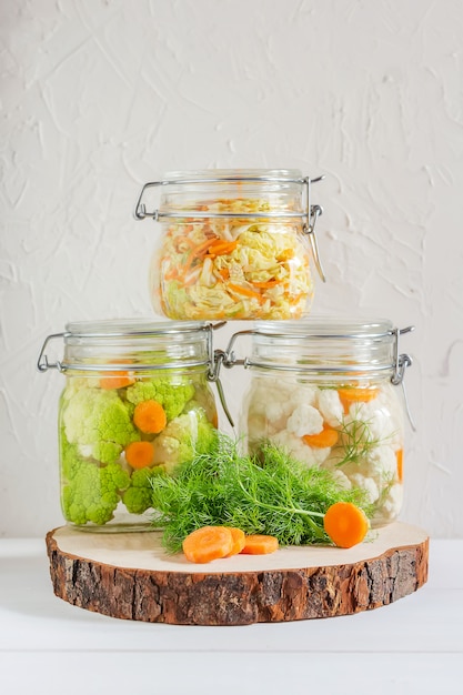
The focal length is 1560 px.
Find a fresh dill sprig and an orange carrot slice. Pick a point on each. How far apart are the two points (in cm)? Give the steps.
Fresh dill sprig: pixel (247, 496), depth ≈ 101.8 cm
Orange carrot slice: pixel (208, 544), depth ≈ 96.8 cm
Gap in the image plane ≈ 3.5 cm
Depth gap = 101.8 - 96.8 = 5.0 cm
Distance = √(gap in the image plane² + depth gap²) = √(3.5² + 5.0²) = 6.1 cm
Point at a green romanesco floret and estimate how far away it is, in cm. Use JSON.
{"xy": [98, 423], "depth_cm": 104.2}
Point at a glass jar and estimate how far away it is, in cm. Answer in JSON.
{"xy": [129, 415], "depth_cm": 104.5}
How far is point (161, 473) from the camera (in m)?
1.050
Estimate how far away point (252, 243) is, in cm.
102.6
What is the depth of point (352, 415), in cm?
103.7
